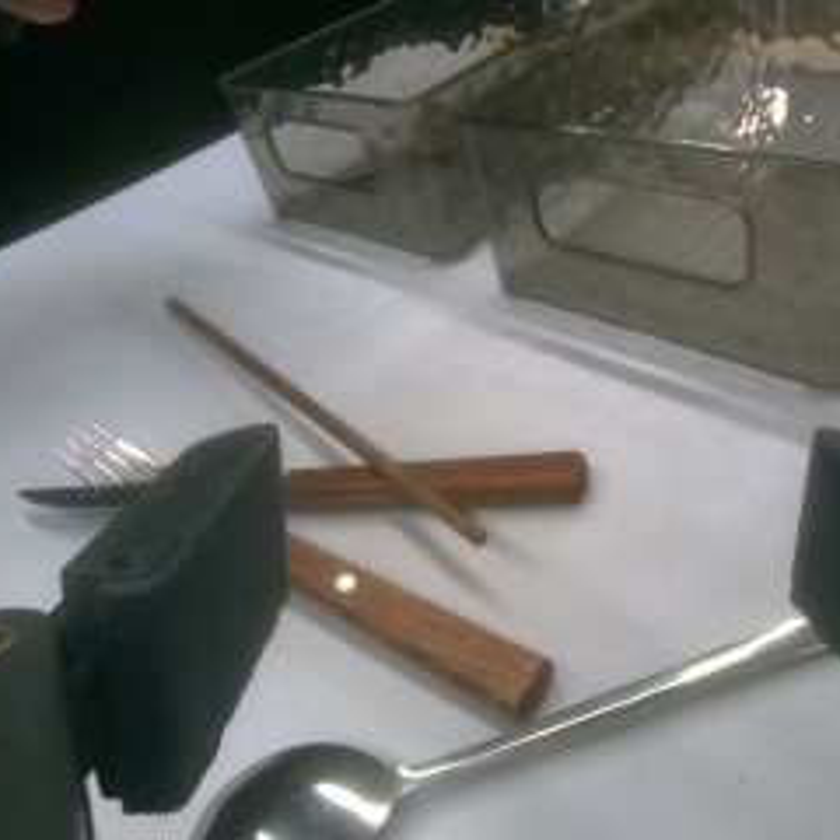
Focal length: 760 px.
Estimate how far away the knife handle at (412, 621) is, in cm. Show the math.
Physical span ≈ 1.4 cm
Edges: (399, 649), (424, 599)
Span in the image = √((424 − 399)² + (649 − 599)²) = 56 px
Distance from the camera = focal length × physical span / span in the image = 760 × 1.4 / 56 = 19.0 cm
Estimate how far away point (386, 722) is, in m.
0.190
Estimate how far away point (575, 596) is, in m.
0.205
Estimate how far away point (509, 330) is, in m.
0.304
